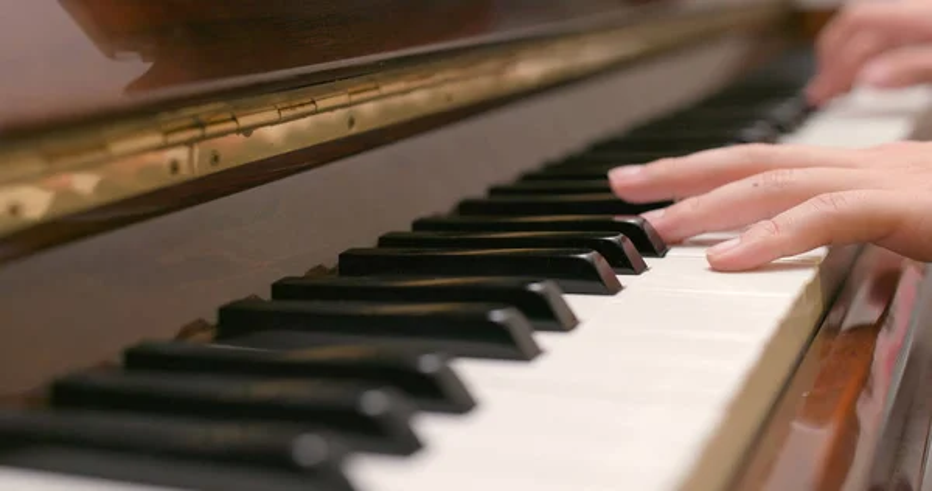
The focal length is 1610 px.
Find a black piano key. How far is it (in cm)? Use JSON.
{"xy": [252, 401], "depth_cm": 39.4}
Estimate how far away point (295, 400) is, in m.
0.390
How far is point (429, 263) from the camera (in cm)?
51.8
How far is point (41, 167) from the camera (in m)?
0.415
